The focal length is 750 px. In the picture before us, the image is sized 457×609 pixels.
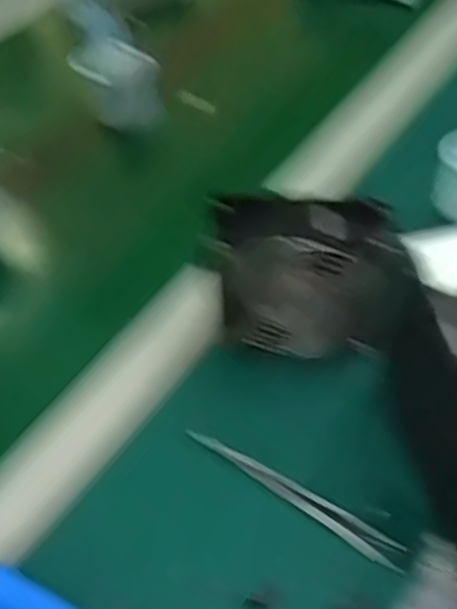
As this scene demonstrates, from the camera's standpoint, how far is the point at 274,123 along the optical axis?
114.1 cm

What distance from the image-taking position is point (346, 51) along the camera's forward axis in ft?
3.289

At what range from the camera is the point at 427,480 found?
0.483m

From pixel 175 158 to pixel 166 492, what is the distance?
1.246 feet

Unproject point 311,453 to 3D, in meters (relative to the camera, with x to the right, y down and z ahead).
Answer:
(0.055, 0.099, 0.492)

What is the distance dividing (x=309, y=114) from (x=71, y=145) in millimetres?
495

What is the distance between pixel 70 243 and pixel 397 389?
0.395 meters

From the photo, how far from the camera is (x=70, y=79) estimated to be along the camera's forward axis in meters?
0.705

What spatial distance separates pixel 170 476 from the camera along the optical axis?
47.7cm

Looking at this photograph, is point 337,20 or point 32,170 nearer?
point 32,170

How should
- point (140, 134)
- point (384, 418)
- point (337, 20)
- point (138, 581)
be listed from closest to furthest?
point (138, 581) < point (384, 418) < point (140, 134) < point (337, 20)

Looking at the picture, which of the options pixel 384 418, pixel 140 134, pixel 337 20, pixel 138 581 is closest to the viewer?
pixel 138 581

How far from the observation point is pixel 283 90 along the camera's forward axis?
1.092 m

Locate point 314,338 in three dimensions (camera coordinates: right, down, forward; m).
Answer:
(0.060, 0.024, 0.521)

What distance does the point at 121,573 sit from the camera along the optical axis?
1.476ft

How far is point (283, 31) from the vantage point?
3.298 ft

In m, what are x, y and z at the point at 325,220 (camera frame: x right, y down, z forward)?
(0.062, -0.053, 0.476)

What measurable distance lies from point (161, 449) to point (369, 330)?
0.159m

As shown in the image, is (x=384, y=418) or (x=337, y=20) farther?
(x=337, y=20)

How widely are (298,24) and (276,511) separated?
72.5 centimetres

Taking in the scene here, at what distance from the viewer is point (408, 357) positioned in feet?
1.635

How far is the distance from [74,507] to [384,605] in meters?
0.197

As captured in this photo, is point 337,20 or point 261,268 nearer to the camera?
point 261,268
